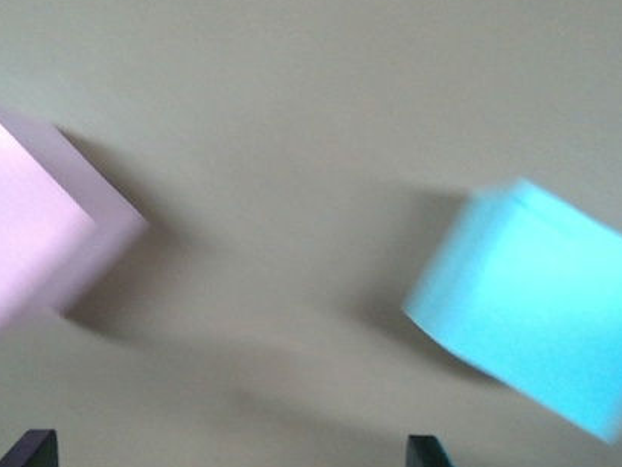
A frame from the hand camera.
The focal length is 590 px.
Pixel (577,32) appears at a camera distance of 25cm.
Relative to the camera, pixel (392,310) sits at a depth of 25cm.
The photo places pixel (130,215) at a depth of 25cm.
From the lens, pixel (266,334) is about 25cm away.
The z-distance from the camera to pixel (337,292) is 25cm.
